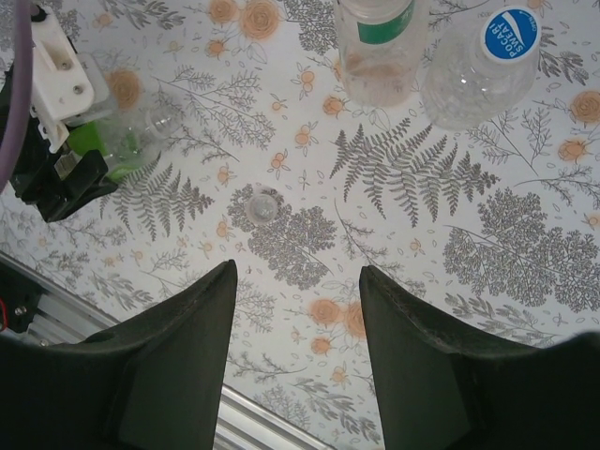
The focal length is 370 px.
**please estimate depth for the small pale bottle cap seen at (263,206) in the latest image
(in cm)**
About 39.3 centimetres.

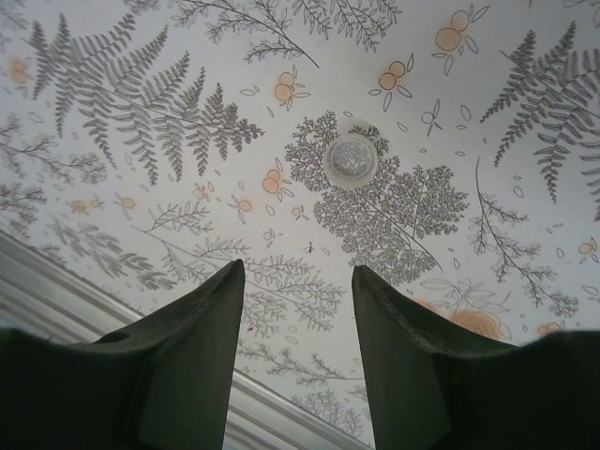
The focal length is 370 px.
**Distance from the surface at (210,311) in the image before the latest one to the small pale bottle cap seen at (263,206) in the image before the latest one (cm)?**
About 29.1 centimetres.

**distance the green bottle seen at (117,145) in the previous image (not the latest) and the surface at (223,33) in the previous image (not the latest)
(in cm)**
About 15.9 centimetres.

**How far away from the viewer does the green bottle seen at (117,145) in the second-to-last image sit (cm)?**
About 37.3 centimetres.

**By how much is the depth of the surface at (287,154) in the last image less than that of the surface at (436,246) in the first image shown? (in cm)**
12.5 centimetres.

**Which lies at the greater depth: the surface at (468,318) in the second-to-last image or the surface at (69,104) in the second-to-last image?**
The surface at (468,318) in the second-to-last image.

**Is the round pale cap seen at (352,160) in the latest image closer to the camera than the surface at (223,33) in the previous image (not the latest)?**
Yes.

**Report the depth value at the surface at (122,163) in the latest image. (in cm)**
About 25.7 centimetres.

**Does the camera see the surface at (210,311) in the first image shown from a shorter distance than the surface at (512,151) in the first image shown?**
Yes.

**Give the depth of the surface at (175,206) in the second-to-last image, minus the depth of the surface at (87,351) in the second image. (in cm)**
37.1 centimetres.

